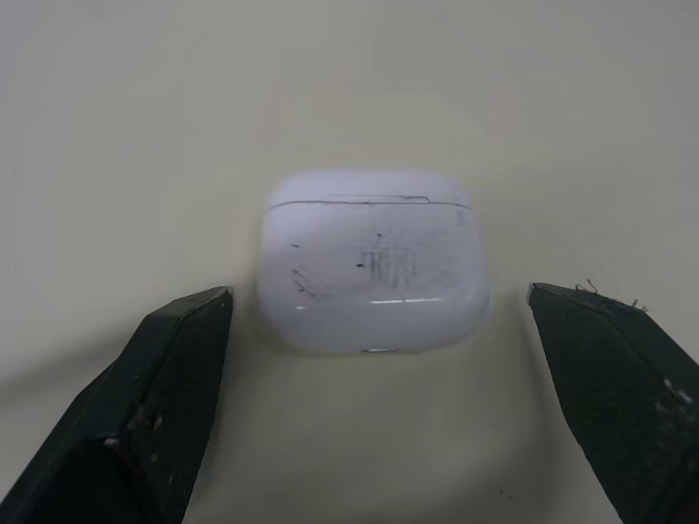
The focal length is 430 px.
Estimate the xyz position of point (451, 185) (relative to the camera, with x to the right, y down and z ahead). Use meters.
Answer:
(0.024, -0.018, 0.102)

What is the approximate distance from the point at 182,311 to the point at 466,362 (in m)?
0.063

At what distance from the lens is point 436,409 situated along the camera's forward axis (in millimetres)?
95

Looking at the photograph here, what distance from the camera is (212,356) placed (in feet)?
0.269

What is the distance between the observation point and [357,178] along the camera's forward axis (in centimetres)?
9.9

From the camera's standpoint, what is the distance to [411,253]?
0.090 metres

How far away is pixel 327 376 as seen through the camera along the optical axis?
96 millimetres

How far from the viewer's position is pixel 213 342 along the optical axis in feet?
0.272

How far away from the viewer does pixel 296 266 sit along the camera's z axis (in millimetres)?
88

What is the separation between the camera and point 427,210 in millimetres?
95

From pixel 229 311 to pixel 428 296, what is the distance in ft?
0.140

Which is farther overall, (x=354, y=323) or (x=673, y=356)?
(x=354, y=323)

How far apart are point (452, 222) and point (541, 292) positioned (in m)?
0.024

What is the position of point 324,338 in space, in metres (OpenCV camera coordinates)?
(-0.005, 0.016, 0.089)

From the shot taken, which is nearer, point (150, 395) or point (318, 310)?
point (150, 395)

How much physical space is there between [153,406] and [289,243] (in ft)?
0.135

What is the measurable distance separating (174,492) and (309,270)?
0.147 feet

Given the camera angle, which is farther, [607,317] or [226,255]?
[226,255]

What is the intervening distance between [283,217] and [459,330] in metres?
0.045

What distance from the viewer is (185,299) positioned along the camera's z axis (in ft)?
0.283

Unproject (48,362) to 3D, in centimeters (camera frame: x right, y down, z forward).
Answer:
(-6.7, 2.2, 9.4)
